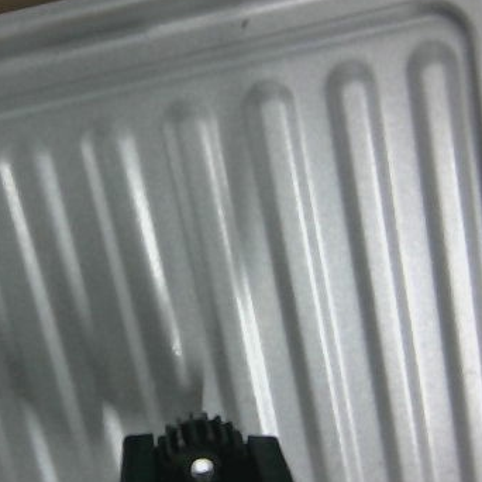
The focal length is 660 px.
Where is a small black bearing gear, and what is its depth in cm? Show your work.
Location: (200, 453)
Edge pixels: (158, 470), (247, 463)
Apparent span = √((247 − 158)² + (470 − 463)²) = 89 px
Physical span ≈ 1.9 cm
Depth = focal length × physical span / apparent span = 660 × 1.9 / 89 = 14.1 cm
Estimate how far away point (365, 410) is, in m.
0.18
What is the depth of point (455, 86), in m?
0.16
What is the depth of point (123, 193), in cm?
16.3
